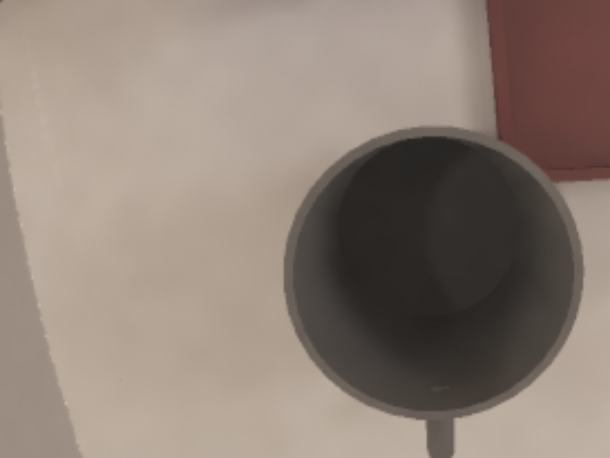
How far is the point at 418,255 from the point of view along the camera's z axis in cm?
29.5

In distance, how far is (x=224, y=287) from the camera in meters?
0.318

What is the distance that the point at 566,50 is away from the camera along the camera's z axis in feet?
0.889

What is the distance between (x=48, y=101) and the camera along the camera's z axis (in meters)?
0.322

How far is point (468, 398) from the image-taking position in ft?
0.642

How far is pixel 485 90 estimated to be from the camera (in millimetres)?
283

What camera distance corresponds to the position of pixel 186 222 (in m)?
0.317

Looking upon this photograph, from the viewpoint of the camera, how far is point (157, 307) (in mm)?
326

